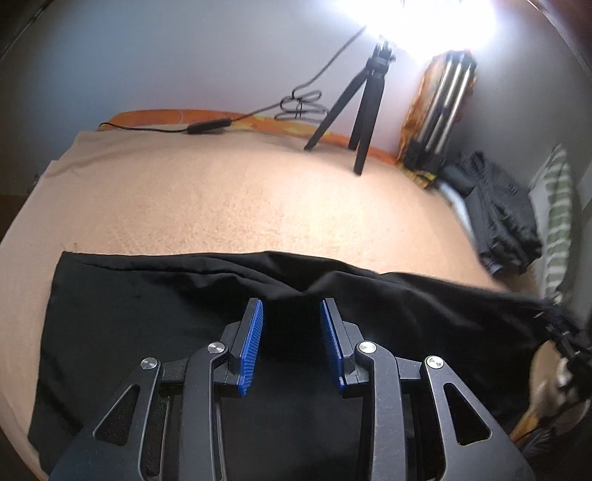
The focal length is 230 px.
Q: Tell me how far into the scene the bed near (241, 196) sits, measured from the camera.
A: around 0.236 metres
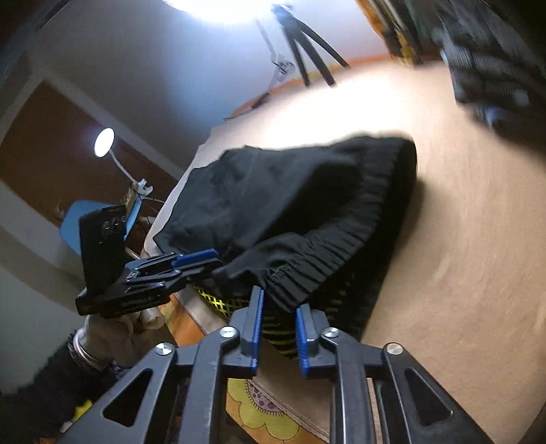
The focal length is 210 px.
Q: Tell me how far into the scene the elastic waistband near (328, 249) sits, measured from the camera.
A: around 0.129 metres
